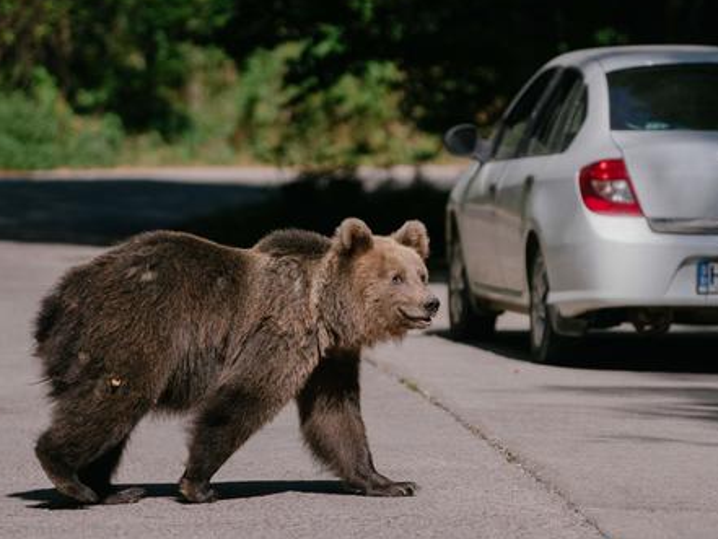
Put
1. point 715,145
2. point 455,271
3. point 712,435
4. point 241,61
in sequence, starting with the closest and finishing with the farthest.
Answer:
point 712,435, point 715,145, point 455,271, point 241,61

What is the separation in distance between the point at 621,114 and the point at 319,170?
3052cm

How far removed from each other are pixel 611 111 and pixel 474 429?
19.4 ft

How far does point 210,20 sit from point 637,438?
47.2 metres

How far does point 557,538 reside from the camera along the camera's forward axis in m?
15.4

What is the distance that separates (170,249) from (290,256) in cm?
46

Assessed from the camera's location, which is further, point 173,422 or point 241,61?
point 241,61

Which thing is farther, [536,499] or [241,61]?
[241,61]

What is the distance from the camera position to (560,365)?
1079 inches

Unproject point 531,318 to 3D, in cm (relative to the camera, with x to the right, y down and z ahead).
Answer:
(103, 29, 2785)

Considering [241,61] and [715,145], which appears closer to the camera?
[715,145]

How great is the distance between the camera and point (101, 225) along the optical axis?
2468 inches

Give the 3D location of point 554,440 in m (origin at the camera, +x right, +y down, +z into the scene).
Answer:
(0.86, 0.75, 20.42)

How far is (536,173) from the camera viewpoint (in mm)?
27541

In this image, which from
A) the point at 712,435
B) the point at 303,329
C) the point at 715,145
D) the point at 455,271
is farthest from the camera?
the point at 455,271

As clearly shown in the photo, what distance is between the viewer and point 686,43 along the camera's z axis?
47231 millimetres

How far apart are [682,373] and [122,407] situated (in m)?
11.0

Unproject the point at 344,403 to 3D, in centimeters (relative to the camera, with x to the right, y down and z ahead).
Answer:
(-5, 49, 1722)

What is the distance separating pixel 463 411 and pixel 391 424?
2.95ft

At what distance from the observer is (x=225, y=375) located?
653 inches

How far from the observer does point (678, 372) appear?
2705 cm

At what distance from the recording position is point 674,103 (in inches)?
1066

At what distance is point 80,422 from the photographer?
16084 millimetres
